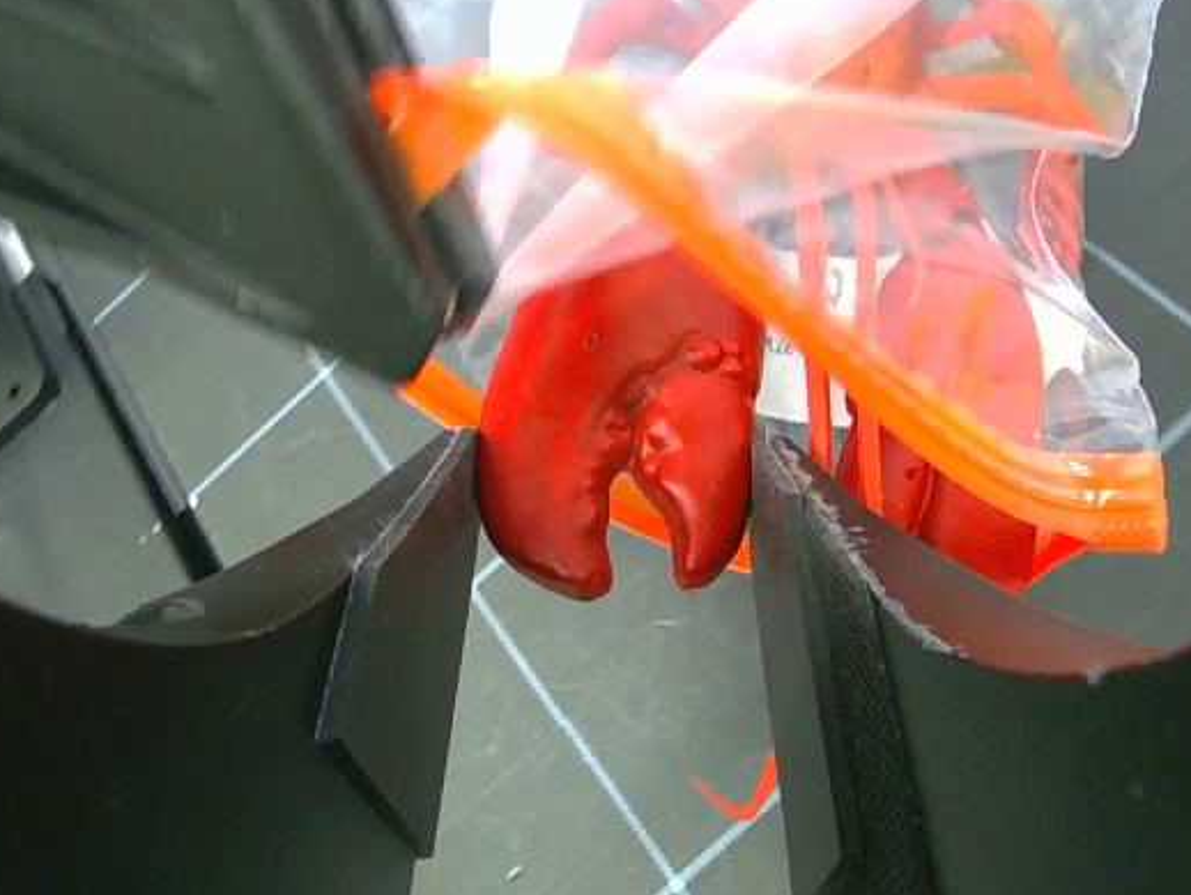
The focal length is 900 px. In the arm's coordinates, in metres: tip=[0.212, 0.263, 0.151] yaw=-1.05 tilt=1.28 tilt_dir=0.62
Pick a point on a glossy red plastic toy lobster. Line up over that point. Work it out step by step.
Glossy red plastic toy lobster: at (631, 364)
Spot straight below the gripper: (614, 459)
Offset right in the picture ≈ 0.009 m
Offset up in the picture ≈ 0.008 m
Picture right, in the arm's axes = (cos(yaw), sin(yaw)) = (cos(-1.05), sin(-1.05)) = (0.498, -0.867)
Picture up, in the arm's axes = (-sin(yaw), cos(yaw)) = (0.867, 0.498)
Move = offset right × picture right + offset up × picture up = 0.009 × (0.498, -0.867) + 0.008 × (0.867, 0.498) = (0.011, -0.004) m
Target = tip + move = (0.212, 0.263) + (0.011, -0.004) = (0.223, 0.259) m
Distance to move = √(0.011² + (-0.004)²) = 0.012 m
Lined up before the move (within 0.02 m)? 0.012 < 0.02, so yes
